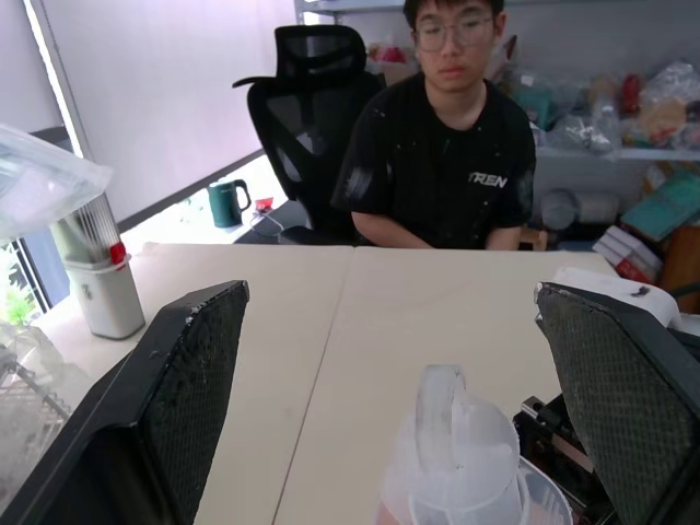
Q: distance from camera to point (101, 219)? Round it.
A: 48 cm.
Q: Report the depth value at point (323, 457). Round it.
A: 36 cm.
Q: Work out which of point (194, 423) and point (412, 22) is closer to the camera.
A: Point (194, 423).
